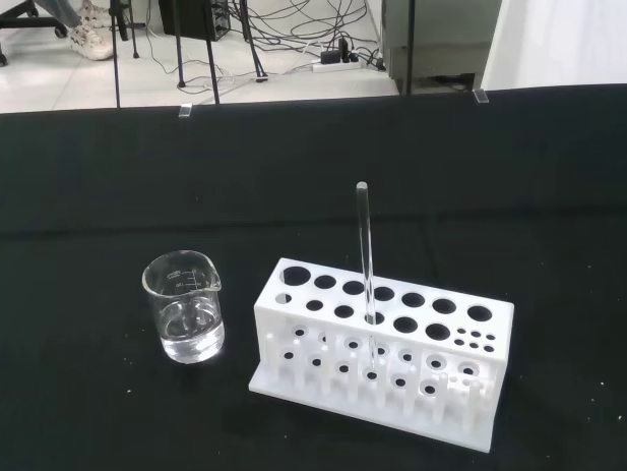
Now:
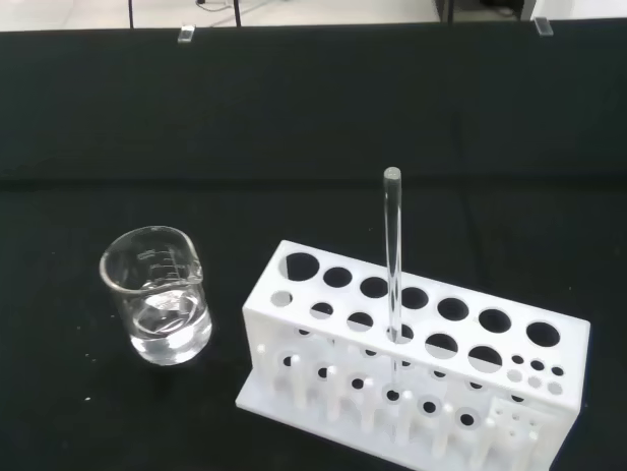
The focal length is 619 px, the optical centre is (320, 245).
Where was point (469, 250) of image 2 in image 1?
[427, 268]
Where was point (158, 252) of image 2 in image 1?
[182, 273]
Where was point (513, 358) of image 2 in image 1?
[458, 330]
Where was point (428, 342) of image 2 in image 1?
[395, 323]
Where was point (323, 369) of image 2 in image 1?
[317, 360]
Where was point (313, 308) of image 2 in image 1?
[308, 304]
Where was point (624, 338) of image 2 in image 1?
[549, 326]
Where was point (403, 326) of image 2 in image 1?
[377, 313]
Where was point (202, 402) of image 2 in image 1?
[221, 388]
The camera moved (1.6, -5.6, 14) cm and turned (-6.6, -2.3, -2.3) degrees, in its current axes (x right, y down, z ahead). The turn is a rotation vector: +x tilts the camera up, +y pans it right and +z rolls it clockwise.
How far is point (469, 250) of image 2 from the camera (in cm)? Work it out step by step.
Match in image 1: (427, 268)
Lens distortion: small
With the camera's turn undone = (427, 268) rotated by (6.6, 2.3, 2.3) degrees = (453, 201)
Shift in y = 201 − 250 = -49 px
Pixels from centre = 201 − 245 = -44 px
Depth = (focal length × move down − pixels from centre × move ahead) ÷ shift = (619 × (-5.6) − (-44) × 14) ÷ (-49) = (-3466.4 − (-616)) ÷ (-49) = -2850.4 ÷ (-49) = 58.2 cm
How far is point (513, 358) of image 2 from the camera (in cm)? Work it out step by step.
Match in image 1: (458, 330)
Lens distortion: small
With the camera's turn undone = (458, 330) rotated by (6.6, 2.3, 2.3) degrees = (481, 265)
Shift in y = 265 − 358 = -93 px
Pixels from centre = 265 − 245 = 20 px
Depth = (focal length × move down − pixels from centre × move ahead) ÷ shift = (619 × (-5.6) − 20 × 14) ÷ (-93) = (-3466.4 − 280) ÷ (-93) = -3746.4 ÷ (-93) = 40.3 cm
